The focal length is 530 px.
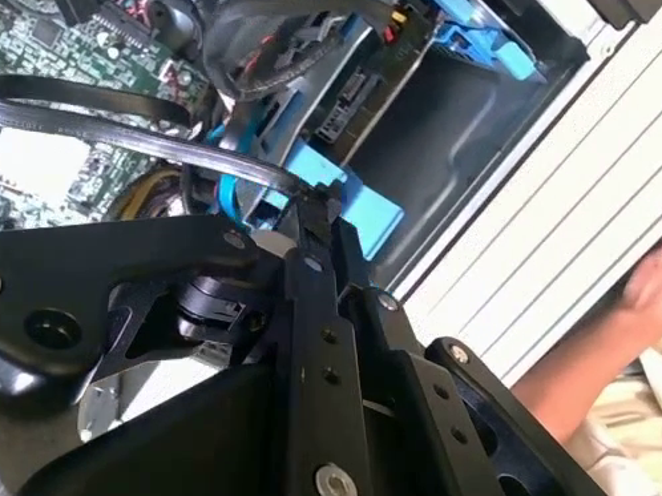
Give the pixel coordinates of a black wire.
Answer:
[87,129]

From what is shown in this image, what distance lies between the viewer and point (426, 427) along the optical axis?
8.2cm

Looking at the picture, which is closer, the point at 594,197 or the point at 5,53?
the point at 5,53

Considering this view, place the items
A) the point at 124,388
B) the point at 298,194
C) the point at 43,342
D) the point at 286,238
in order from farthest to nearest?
the point at 124,388 > the point at 298,194 > the point at 286,238 > the point at 43,342

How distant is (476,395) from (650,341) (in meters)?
0.550

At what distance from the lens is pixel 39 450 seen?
61mm

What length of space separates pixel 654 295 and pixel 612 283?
4.44 inches

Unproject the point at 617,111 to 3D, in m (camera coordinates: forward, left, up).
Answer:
(0.398, -0.209, 0.100)

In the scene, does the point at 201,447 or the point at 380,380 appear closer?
the point at 201,447

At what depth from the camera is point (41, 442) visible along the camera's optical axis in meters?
0.062

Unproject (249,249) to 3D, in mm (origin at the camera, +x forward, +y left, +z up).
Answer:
(111, 17, 0)

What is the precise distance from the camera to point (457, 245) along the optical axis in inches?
16.60

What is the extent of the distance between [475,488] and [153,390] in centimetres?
17.4

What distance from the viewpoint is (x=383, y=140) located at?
29.4cm

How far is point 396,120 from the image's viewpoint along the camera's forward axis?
294mm

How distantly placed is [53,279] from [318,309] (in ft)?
0.153

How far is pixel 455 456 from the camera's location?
77 mm

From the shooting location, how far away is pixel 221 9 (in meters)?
0.142
